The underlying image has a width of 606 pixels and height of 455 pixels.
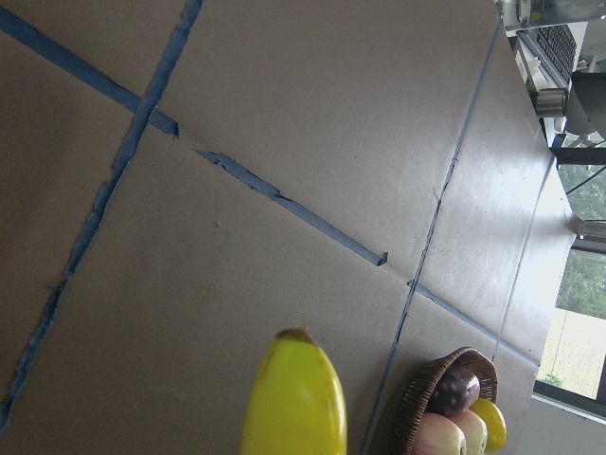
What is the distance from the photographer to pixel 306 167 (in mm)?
372

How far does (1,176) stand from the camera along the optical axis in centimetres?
21.2

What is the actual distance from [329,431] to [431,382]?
1.389ft

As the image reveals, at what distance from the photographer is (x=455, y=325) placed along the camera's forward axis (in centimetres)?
66.8

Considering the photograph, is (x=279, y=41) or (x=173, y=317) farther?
(x=279, y=41)

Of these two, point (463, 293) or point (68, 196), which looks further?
point (463, 293)

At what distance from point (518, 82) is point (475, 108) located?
0.568ft

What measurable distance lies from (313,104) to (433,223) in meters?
0.268

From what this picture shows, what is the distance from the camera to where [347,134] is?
0.406 meters

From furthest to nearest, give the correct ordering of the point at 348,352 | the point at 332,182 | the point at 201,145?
the point at 348,352 → the point at 332,182 → the point at 201,145

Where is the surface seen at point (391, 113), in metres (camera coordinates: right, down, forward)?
(0.091, -0.120, 0.454)

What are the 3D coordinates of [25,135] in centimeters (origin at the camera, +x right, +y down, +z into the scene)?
(-13.8, -4.7, 21.7)

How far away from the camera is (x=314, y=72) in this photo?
14.27 inches

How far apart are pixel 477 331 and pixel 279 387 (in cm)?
66.9

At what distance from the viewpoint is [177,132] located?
10.97 inches

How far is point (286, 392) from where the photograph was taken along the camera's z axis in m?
0.156

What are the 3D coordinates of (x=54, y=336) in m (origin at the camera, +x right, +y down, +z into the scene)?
(-0.137, 0.058, 0.242)

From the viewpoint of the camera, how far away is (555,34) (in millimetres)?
1091

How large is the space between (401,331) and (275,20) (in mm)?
380

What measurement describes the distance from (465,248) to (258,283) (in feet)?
1.333

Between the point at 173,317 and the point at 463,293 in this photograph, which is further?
the point at 463,293

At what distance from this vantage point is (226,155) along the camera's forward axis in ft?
1.015

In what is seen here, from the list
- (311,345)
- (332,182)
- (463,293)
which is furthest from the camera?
(463,293)
